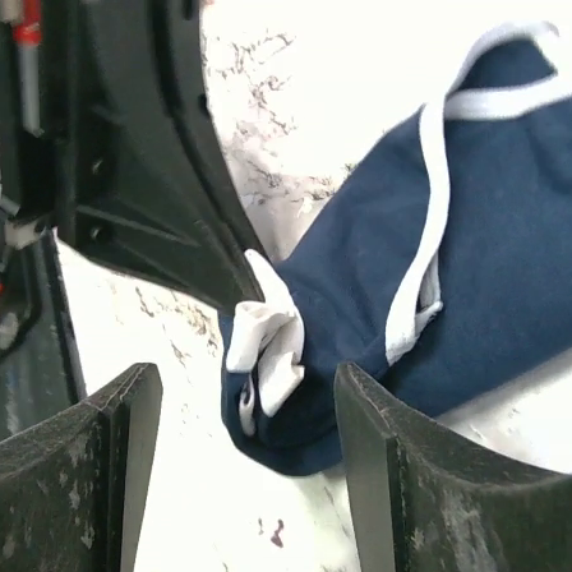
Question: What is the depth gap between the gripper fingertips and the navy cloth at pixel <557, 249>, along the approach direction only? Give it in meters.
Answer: Close to 0.016 meters.

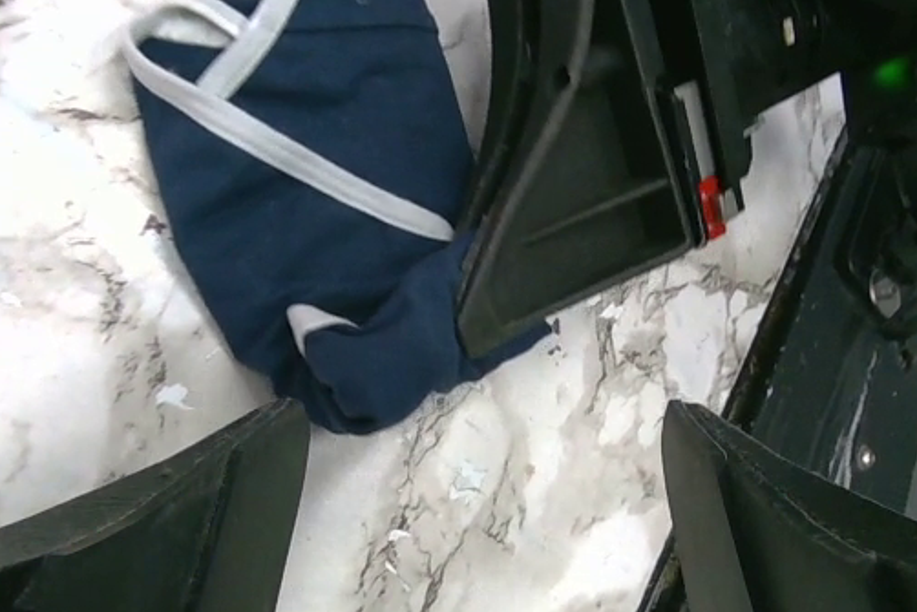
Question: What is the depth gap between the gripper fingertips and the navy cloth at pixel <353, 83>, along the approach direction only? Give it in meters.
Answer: Close to 0.120 meters.

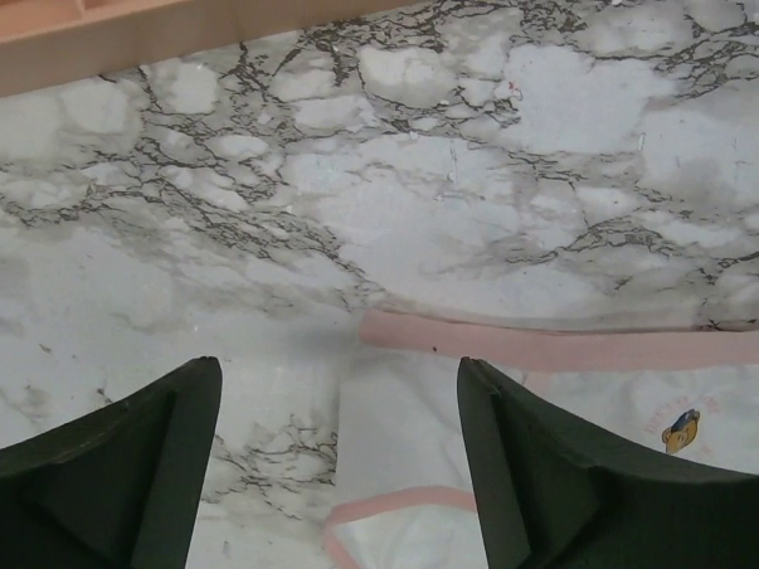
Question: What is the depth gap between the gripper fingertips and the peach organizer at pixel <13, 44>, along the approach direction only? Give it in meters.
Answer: Close to 0.104 meters.

